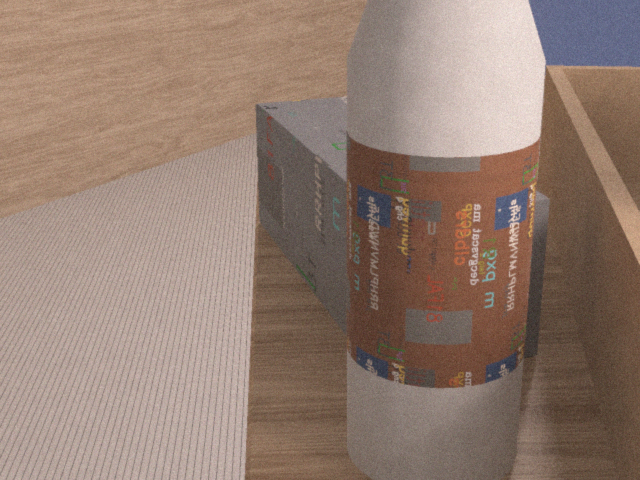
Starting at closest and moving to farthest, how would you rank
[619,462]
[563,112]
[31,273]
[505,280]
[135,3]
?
[505,280] → [619,462] → [563,112] → [31,273] → [135,3]

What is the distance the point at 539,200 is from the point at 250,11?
11.636 ft

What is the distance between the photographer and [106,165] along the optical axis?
3.350m

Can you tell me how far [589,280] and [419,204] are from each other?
149mm

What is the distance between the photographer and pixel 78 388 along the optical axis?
204.1 centimetres

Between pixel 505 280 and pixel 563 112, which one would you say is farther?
pixel 563 112

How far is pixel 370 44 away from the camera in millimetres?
282

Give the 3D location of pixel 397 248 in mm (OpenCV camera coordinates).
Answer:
(23, 3, 292)

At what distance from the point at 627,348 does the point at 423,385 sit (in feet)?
0.234

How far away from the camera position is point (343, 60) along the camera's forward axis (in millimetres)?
4388

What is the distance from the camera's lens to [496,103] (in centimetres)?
27.4

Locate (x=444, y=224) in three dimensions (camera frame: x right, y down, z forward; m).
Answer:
(0.036, -0.005, 0.285)

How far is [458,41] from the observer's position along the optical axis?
0.883ft

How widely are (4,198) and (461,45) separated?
2.946 m

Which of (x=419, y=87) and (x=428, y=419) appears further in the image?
(x=428, y=419)

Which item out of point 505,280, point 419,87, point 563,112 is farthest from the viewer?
point 563,112

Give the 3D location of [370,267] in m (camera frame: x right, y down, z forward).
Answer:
(0.016, 0.009, 0.302)

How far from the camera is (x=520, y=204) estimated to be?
0.292 meters

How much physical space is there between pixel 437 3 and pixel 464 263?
0.076 meters

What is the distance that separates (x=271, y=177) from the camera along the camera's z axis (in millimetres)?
523

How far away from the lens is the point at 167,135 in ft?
11.693

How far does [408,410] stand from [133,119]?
10.527 ft
